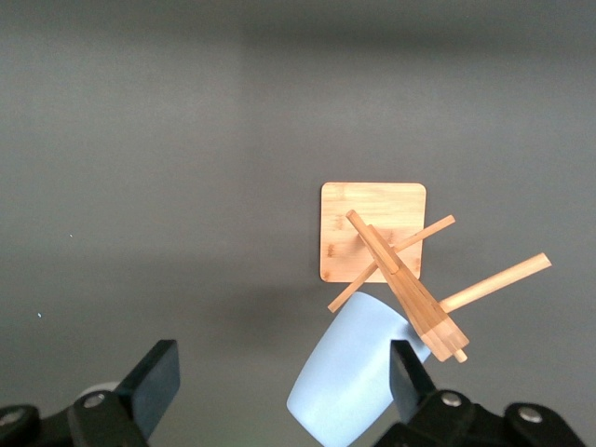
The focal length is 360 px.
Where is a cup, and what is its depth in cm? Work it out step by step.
Position in the image: (340, 393)
Edge pixels: (316, 345), (390, 403)
Span in pixels = √((390 − 316)² + (403 − 345)²) = 94 px
Real span ≈ 7.0 cm
Distance = focal length × real span / span in pixels = 360 × 7.0 / 94 = 26.8 cm
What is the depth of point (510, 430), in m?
0.093
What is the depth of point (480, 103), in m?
0.535
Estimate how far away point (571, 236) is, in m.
0.569
